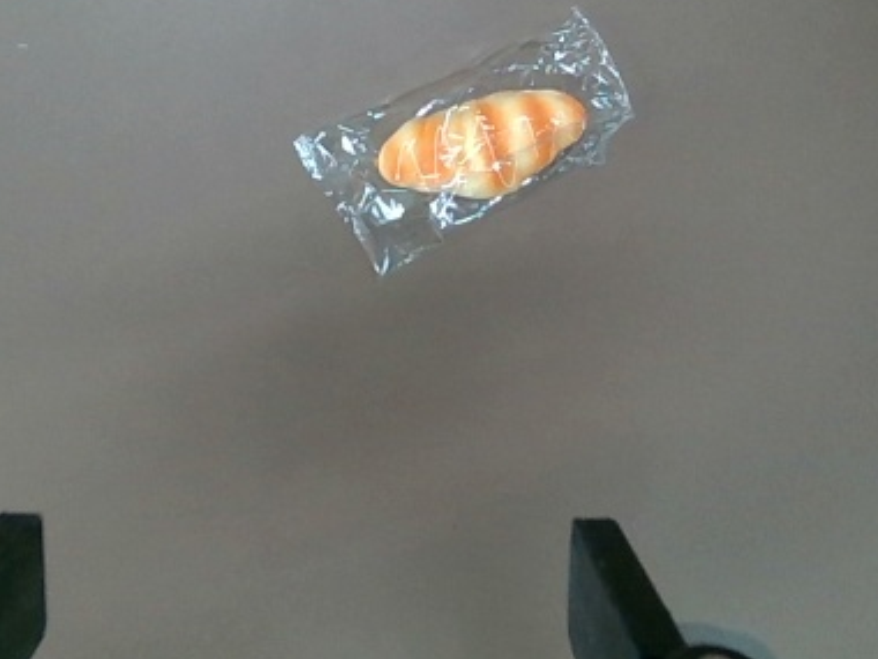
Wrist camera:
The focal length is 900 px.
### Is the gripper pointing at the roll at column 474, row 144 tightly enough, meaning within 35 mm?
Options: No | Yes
No

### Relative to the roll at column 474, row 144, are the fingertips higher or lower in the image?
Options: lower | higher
lower

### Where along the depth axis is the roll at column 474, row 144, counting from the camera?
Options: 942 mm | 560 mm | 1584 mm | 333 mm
560 mm

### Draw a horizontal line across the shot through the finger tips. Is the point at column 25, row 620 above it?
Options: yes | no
no

